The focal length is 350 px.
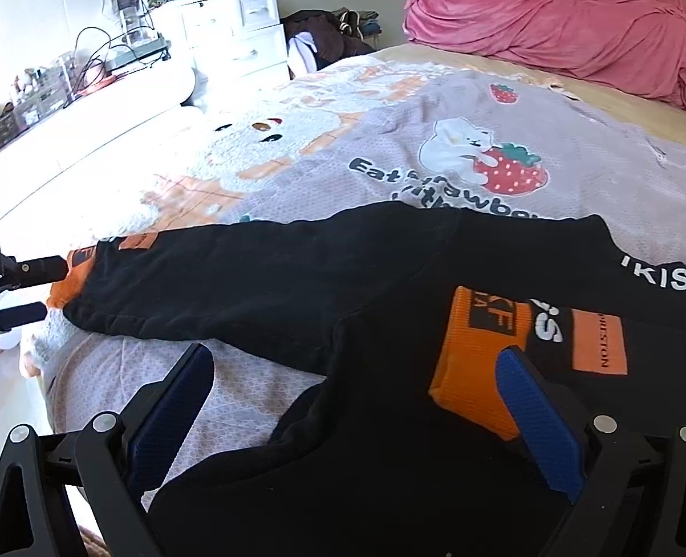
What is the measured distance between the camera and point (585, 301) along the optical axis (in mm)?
200

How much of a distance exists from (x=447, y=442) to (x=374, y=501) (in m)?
0.05

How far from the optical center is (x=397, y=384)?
0.559ft

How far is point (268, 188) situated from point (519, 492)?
0.34 meters

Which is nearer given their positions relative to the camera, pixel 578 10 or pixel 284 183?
pixel 284 183

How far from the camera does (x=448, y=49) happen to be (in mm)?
961

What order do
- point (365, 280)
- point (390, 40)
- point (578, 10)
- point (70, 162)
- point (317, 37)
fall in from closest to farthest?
1. point (365, 280)
2. point (578, 10)
3. point (70, 162)
4. point (317, 37)
5. point (390, 40)

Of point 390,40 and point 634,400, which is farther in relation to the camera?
point 390,40

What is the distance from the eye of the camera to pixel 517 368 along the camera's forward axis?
0.315 ft

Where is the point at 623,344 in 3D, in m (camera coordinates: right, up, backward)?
(0.182, -0.048, -0.172)

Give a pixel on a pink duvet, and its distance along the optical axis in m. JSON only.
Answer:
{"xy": [585, 31], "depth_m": 0.615}

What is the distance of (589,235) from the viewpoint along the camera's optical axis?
236mm

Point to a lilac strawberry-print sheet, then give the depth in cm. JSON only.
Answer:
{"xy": [414, 145], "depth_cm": 37.4}

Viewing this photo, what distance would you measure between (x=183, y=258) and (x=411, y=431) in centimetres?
22.7

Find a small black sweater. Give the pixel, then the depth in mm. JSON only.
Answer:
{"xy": [357, 436], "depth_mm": 153}

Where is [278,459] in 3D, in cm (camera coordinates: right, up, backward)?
(-2.9, -8.0, -13.8)

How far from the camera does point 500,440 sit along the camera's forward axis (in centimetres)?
14.7

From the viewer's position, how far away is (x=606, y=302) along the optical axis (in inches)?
7.69

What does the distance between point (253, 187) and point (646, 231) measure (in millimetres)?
423

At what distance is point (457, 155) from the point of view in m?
0.36
